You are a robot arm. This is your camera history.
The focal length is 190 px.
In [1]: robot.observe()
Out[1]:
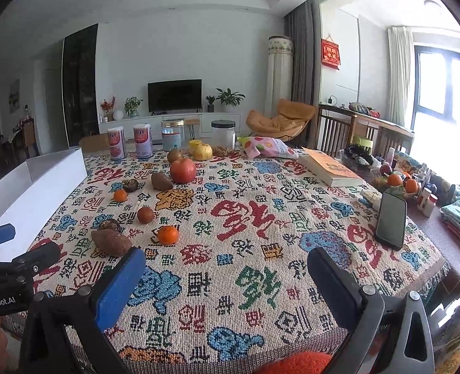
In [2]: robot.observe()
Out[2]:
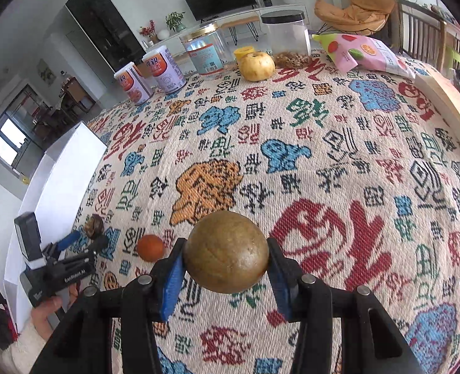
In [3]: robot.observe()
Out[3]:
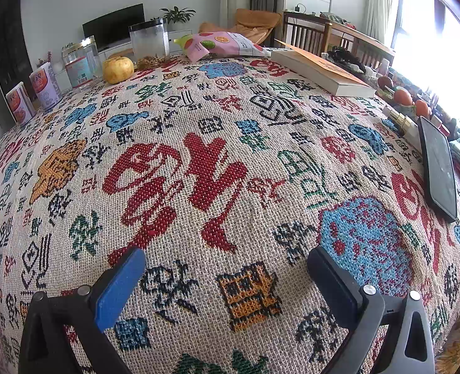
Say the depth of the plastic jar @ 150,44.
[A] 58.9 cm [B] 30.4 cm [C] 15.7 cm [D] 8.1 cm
[B]
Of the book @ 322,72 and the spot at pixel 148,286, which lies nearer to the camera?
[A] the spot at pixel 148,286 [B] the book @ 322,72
[A]
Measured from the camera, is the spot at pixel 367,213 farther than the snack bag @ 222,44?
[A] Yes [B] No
[B]
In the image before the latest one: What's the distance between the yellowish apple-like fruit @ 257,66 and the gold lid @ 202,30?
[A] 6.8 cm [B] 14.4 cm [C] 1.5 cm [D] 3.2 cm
[B]
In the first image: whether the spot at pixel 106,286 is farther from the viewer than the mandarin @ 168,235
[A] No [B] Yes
[A]
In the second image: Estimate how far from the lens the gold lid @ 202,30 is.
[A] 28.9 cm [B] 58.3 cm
[A]
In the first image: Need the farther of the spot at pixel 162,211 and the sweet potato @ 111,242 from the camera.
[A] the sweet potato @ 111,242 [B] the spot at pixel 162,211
[B]
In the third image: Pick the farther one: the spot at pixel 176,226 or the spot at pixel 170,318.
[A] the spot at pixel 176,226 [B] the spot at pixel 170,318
[A]
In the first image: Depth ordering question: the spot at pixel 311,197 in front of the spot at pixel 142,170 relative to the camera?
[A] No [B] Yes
[B]
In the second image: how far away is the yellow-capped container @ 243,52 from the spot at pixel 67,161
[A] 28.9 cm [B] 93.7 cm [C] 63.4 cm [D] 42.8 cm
[D]
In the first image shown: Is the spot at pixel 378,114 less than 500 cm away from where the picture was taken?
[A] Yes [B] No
[A]
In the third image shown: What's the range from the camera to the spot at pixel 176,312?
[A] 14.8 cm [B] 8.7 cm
[B]
